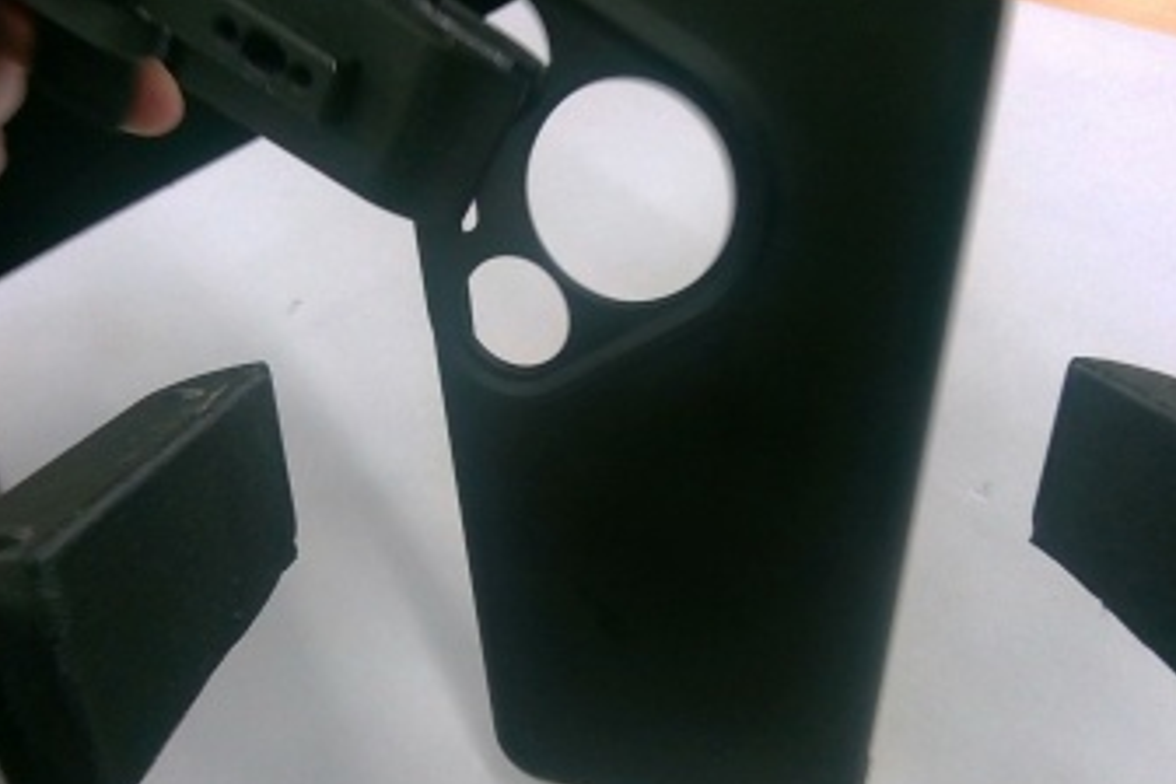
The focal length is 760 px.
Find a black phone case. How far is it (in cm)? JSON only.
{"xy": [687, 463], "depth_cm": 11.7}
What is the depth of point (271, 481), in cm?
8.5
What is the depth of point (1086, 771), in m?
0.171
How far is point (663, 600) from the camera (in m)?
0.131
